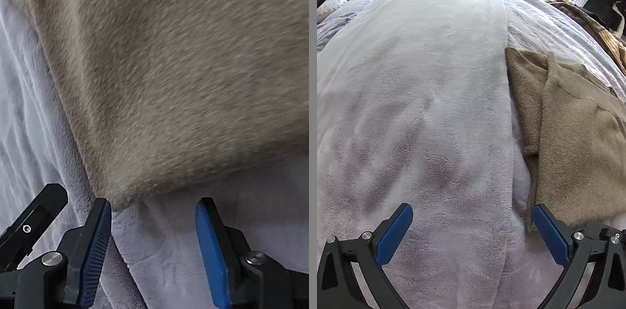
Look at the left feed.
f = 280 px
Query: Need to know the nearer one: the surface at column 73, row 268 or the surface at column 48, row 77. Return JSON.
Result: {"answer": "surface at column 73, row 268"}
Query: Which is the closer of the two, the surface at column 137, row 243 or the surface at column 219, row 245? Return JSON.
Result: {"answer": "surface at column 219, row 245"}
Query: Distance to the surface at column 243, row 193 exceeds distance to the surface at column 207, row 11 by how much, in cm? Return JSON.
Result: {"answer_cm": 2.1}
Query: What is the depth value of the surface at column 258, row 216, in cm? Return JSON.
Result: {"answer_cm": 9.9}
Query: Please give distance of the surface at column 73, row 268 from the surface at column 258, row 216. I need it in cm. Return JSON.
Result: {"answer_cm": 6.8}
